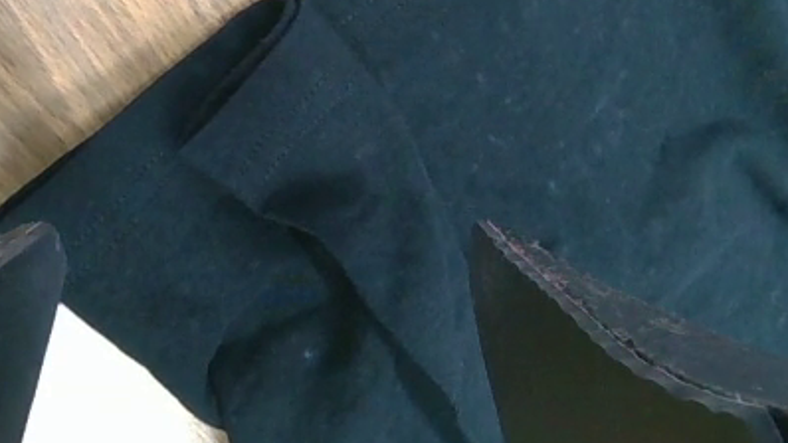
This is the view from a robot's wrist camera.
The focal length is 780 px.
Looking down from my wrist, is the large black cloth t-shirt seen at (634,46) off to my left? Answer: Nope.
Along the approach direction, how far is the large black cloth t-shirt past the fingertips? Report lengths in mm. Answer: 96 mm.
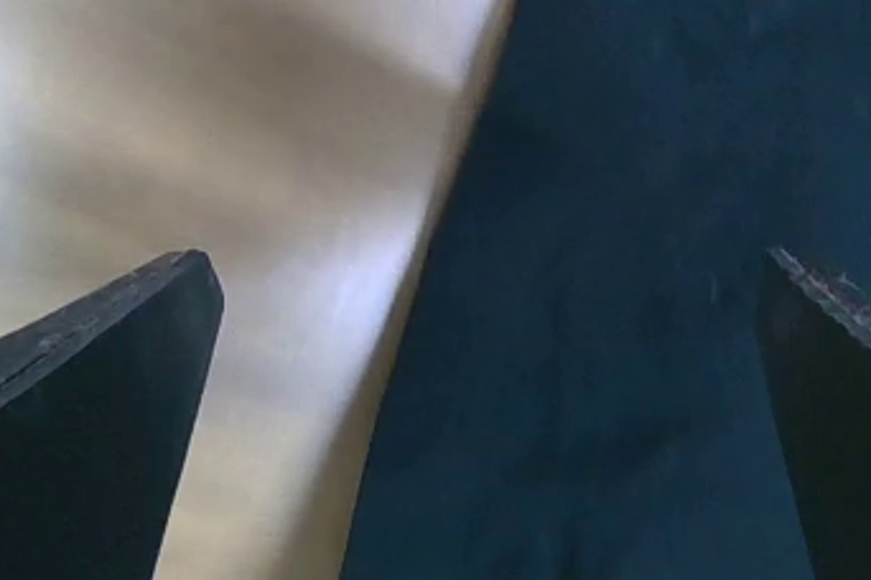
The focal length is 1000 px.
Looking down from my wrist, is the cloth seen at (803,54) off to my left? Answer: Nope.
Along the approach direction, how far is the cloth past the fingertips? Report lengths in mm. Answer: 58 mm.
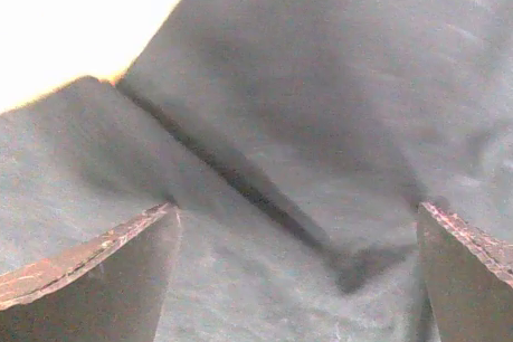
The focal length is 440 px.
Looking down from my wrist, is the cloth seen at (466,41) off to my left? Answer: Nope.
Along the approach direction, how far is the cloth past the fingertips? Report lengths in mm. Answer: 53 mm.
